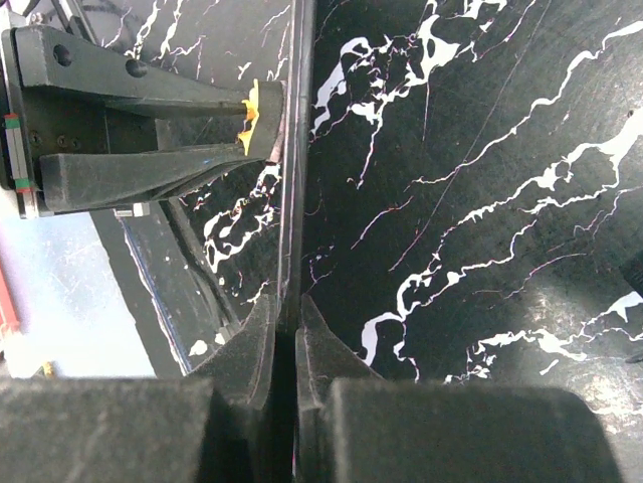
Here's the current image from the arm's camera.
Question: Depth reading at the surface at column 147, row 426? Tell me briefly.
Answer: About 3.1cm.

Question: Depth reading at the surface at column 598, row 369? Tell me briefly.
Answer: About 21.2cm.

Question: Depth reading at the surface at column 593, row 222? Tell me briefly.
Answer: About 20.7cm.

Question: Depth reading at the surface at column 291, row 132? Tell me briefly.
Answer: About 9.9cm.

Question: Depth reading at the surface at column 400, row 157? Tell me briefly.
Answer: About 25.9cm.

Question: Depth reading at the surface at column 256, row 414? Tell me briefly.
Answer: About 5.1cm.

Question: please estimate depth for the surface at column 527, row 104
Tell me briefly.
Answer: The surface at column 527, row 104 sits about 21.8cm away.

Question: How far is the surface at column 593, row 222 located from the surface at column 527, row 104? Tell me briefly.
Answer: I get 6.4cm.

